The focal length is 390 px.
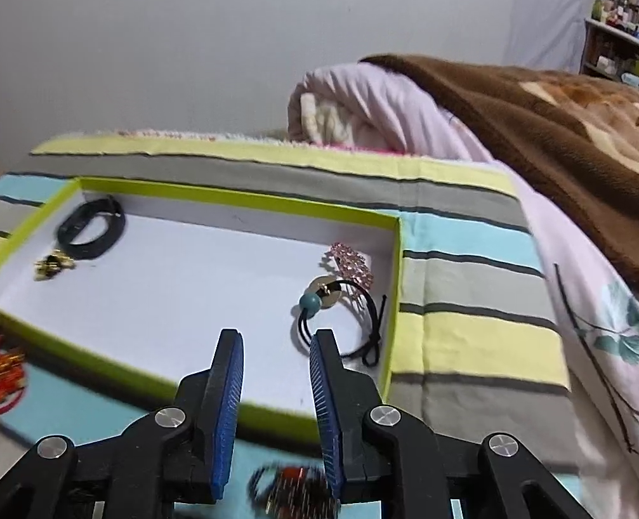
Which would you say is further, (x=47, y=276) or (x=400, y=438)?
(x=47, y=276)

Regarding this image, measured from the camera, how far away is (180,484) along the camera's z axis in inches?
2.49

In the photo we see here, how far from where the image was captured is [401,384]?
0.204 meters

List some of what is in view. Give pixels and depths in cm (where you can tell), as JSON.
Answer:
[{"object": "gold bead charm", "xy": [54, 265], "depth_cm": 24.2}, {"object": "teal bead", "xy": [310, 302], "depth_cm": 23.3}, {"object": "brown blanket", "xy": [594, 149], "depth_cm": 46.0}, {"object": "black wristband", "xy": [91, 227]}, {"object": "dark beaded bracelet", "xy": [296, 501]}]

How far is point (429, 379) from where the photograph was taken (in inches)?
8.03

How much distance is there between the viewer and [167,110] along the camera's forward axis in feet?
3.854

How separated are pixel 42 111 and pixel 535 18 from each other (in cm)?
211.6

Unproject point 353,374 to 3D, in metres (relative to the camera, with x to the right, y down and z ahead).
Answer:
(0.009, 0.030, 0.098)

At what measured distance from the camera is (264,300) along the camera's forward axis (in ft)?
0.803

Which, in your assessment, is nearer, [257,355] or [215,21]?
[257,355]

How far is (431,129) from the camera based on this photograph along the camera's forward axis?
0.488 meters

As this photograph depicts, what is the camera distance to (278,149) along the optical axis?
39.0 cm

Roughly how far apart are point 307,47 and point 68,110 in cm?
84.3

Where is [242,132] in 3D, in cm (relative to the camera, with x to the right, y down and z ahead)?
(-27.2, -45.4, 133.0)

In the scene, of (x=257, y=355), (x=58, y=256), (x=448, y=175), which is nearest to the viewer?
(x=257, y=355)

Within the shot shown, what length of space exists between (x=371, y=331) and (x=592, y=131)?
0.592 metres

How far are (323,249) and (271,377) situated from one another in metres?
0.109

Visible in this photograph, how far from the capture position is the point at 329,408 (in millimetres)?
87
